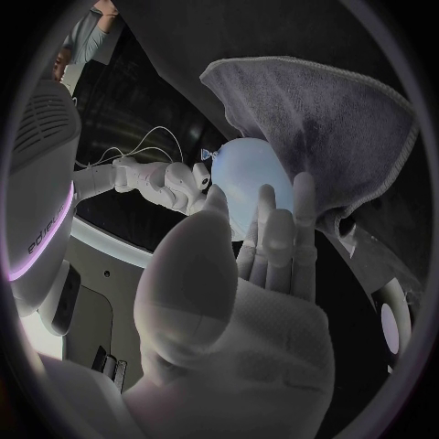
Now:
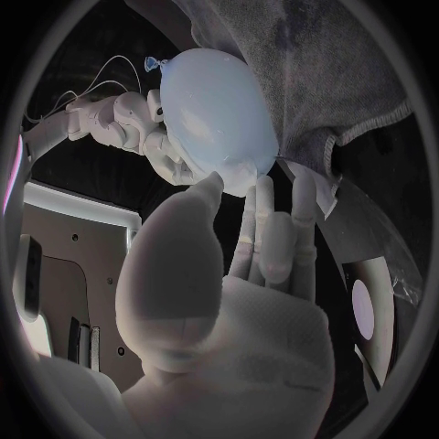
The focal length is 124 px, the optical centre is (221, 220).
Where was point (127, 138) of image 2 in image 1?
[176, 201]
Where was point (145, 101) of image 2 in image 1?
[191, 172]
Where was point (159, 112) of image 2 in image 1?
[204, 182]
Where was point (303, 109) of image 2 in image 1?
[319, 196]
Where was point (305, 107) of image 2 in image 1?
[321, 194]
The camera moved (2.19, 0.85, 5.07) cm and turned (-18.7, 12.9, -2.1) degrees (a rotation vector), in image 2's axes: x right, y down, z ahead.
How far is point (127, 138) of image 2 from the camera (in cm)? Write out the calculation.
Match in image 1: (176, 201)
Lens distortion: too large to triangulate
Depth: about 21.2 cm
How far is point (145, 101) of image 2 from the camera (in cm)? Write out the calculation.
Match in image 1: (191, 172)
Lens distortion: too large to triangulate
Depth: about 19.4 cm
